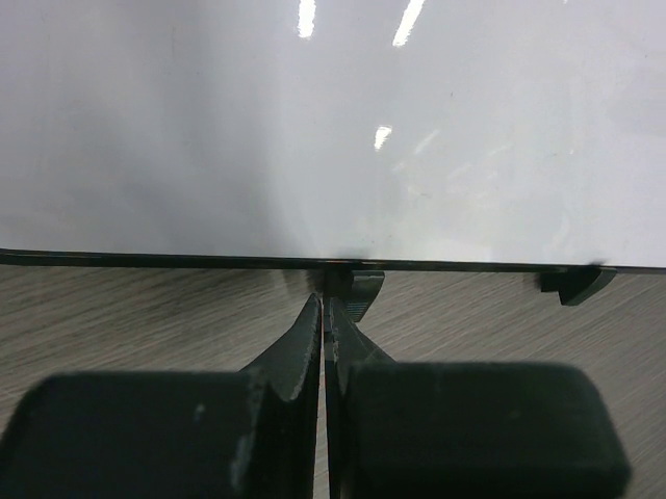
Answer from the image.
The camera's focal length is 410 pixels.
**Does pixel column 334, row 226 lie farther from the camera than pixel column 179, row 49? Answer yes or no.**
yes

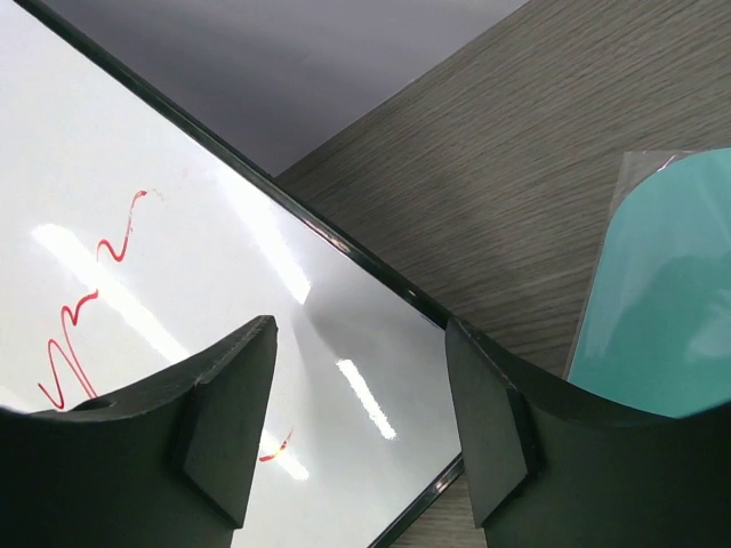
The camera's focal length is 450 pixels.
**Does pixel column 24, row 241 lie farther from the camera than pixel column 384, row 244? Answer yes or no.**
no

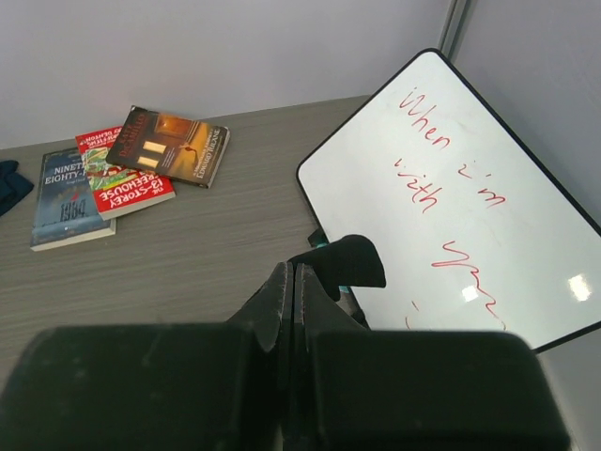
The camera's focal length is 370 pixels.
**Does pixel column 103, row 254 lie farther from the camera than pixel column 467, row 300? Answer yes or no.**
yes

